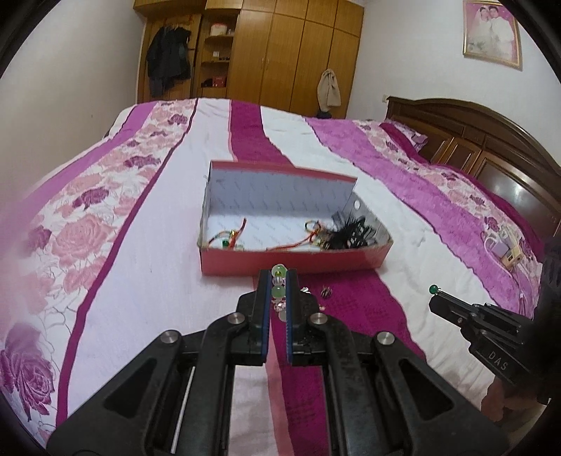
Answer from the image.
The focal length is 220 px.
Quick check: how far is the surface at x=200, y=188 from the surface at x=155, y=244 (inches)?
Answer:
7.1 in
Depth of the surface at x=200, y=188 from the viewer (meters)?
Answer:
0.415 m
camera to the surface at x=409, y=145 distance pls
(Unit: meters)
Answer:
1.265 m
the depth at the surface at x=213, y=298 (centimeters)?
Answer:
21.7 cm
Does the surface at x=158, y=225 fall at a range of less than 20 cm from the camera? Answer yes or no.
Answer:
no
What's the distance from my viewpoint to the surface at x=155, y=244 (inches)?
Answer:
10.4 in
